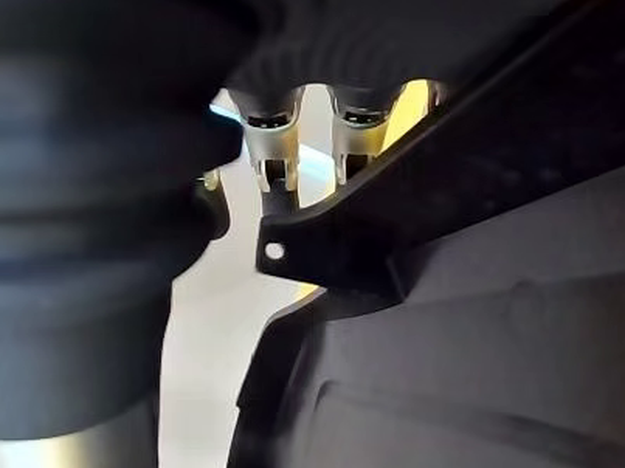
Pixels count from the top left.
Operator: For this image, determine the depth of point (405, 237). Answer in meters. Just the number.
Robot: 0.137
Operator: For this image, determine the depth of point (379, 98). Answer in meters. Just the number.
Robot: 0.114
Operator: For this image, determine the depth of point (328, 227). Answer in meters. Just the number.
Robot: 0.126
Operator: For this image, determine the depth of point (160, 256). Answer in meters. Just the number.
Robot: 0.072
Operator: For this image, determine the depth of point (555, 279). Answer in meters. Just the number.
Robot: 0.106
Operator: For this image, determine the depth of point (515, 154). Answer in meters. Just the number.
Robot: 0.103
